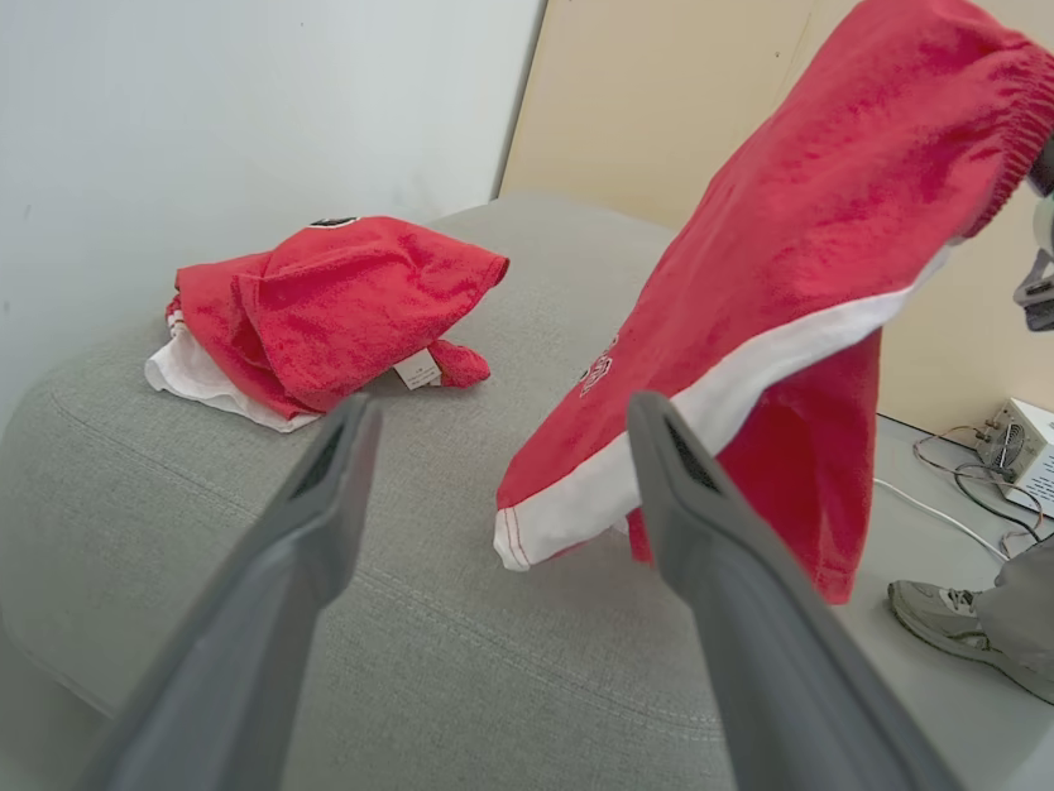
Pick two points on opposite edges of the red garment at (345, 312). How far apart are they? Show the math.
Actual span ≈ 19.5 cm
Edge pixels: (197, 339), (491, 287)
Apparent span = √((491 - 197)² + (339 - 287)²) = 299 px
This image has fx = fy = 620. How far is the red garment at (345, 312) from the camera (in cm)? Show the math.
Depth = focal length × actual span / apparent span = 620 × 19.5 / 299 = 40.4 cm
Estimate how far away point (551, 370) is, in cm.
49.9
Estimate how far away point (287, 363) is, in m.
0.376
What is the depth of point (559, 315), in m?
0.591
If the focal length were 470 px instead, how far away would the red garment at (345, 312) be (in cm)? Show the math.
Depth = focal length × actual span / apparent span = 470 × 19.5 / 299 = 30.7 cm
